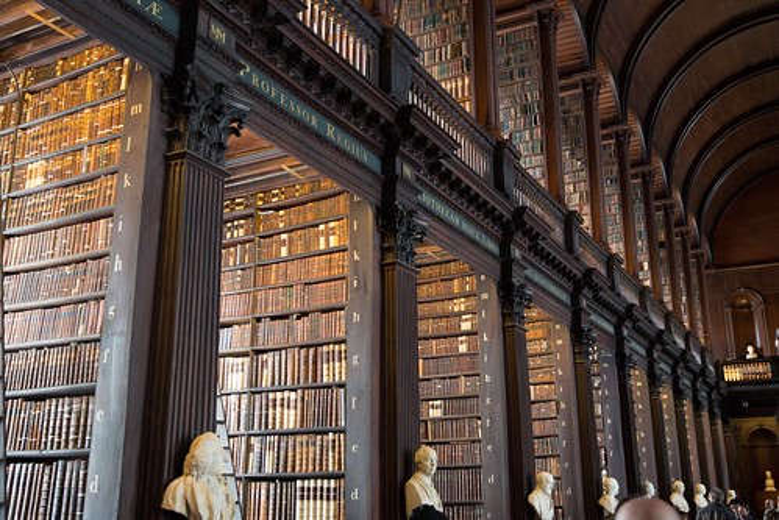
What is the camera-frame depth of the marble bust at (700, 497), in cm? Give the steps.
Edges: (699, 483), (701, 508)
Real size parallel to the image plane ≈ 40.1 cm
Size in pixels = √((701 − 699)² + (508 − 483)²) = 25 px
Focal length ≈ 830 px
Depth = focal length × real size ÷ size in pixels = 830 × 40.1 ÷ 25 = 1331.3 cm
